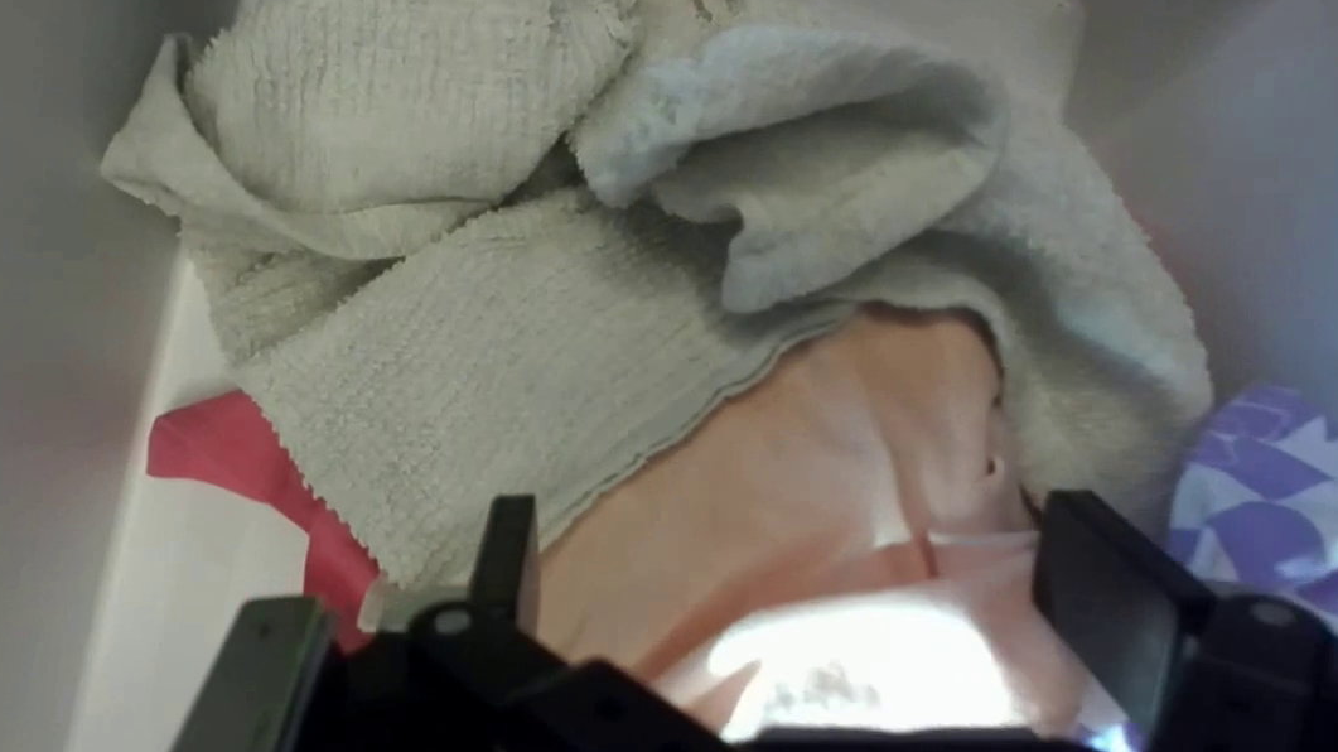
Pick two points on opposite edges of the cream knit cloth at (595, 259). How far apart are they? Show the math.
Physical span ≈ 24.2 cm
Edges: (209, 295), (1124, 211)
Apparent span = √((1124 - 209)² + (295 - 211)²) = 919 px
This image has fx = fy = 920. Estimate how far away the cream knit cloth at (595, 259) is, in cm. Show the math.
Distance from the camera = focal length · physical span / apparent span = 920 · 24.2 / 919 = 24.2 cm
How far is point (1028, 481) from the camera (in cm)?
21.3
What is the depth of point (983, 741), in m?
0.096
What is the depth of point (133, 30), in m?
0.236
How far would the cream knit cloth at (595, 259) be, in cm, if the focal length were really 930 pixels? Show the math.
Distance from the camera = focal length · physical span / apparent span = 930 · 24.2 / 919 = 24.5 cm
